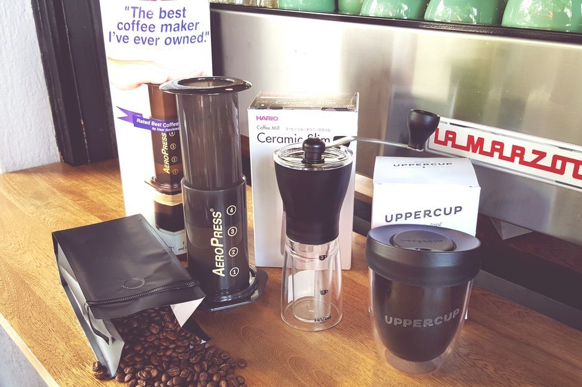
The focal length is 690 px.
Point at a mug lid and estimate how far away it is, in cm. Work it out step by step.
Position in the image: (423, 255)
Opposite edges: (366, 248), (480, 261)
Span in pixels = √((480 - 366)² + (261 - 248)²) = 115 px
Physical span ≈ 9.8 cm
Distance = focal length × physical span / span in pixels = 690 × 9.8 / 115 = 58.8 cm
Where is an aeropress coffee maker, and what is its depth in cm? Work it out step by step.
Position in the image: (215, 191)
Opposite edges: (204, 76), (227, 307)
Span in pixels = √((227 - 204)² + (307 - 76)²) = 232 px
Physical span ≈ 23.9 cm
Distance = focal length × physical span / span in pixels = 690 × 23.9 / 232 = 71.1 cm
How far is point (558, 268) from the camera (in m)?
0.79
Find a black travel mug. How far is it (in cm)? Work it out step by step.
Position in the image: (418, 291)
Opposite edges: (412, 373), (425, 226)
Span in pixels = √((425 - 412)² + (373 - 226)²) = 148 px
Physical span ≈ 13.0 cm
Distance = focal length × physical span / span in pixels = 690 × 13.0 / 148 = 60.6 cm
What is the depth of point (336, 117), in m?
0.73
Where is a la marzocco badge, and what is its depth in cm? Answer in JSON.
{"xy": [546, 160], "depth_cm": 69.2}
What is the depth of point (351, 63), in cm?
84.8
